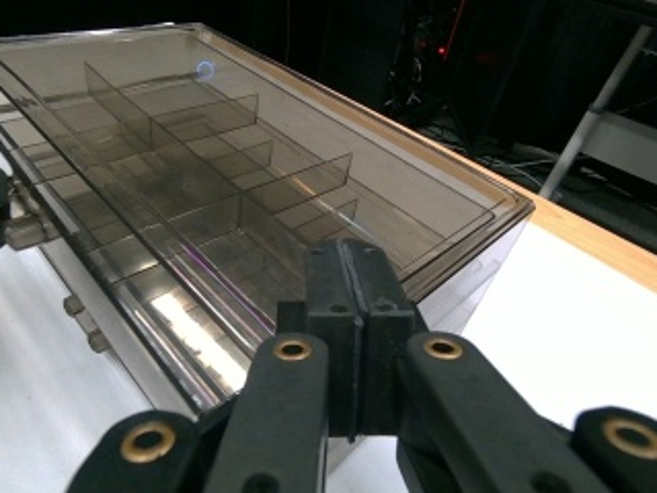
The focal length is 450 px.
Query: Is point column 573, row 140 in front of point column 430, row 270, as seen from the camera? (Y/N)
Result: N.
Query: How far does point column 573, row 140 sit from point column 430, row 270 in centimetres?
Result: 161.4cm.
Query: For this image, is the camera closer to point column 516, row 60 or not, when compared with point column 380, row 438? (Y/N)
Result: N.
Query: Work out how far point column 33, row 393 is from the camera's viewpoint. [centimetres]
Result: 18.4cm.
